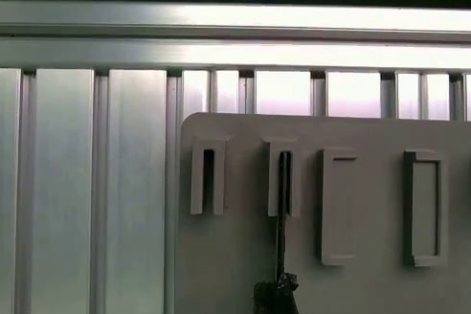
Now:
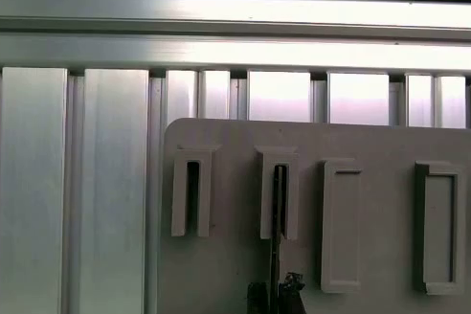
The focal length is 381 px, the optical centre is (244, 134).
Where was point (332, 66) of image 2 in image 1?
[330, 66]
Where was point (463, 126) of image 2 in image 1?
[447, 118]
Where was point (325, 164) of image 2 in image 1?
[324, 151]
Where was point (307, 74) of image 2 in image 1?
[308, 73]
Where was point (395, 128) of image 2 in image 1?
[386, 120]
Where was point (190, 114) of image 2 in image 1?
[204, 109]
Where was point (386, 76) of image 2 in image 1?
[378, 74]
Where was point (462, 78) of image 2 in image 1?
[446, 76]
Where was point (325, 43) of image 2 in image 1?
[324, 45]
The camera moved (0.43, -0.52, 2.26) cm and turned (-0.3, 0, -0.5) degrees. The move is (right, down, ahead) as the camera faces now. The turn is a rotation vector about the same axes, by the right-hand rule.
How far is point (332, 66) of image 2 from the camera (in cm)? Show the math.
Match in image 1: (330, 66)
Lens distortion: small
Corrected for the turn = (330, 66) rotated by (0.3, 0, 0.5) degrees = (331, 65)
Parallax in x = 331 - 332 = -1 px, too small to triangulate
Depth ≈ 18.8 cm
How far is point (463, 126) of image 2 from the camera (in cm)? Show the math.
Match in image 1: (447, 118)
Lens distortion: small
Corrected for the turn = (447, 118) rotated by (0.3, 0, 0.5) degrees = (447, 118)
Parallax in x = 447 - 463 = -16 px
Pixels from centre = 447 - 244 = 203 px
Depth = (focal length × move right - pixels from centre × move ahead) / parallax = (381 × 0.43 - 203 × 2.26) / (-16) = (163.83 - 458.78) / (-16) = -294.95 / (-16) = 18.4 cm
